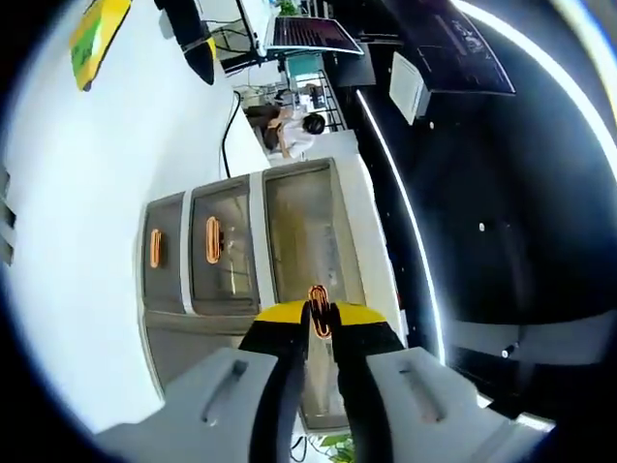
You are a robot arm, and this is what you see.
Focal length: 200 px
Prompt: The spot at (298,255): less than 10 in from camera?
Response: Yep.

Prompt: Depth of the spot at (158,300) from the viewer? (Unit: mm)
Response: 141 mm.

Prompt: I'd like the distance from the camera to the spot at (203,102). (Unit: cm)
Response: 30.9 cm.

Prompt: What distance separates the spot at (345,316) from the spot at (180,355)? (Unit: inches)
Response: 5.8 in.

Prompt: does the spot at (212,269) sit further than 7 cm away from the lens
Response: Yep.

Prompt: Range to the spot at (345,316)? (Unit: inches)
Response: 3.9 in.

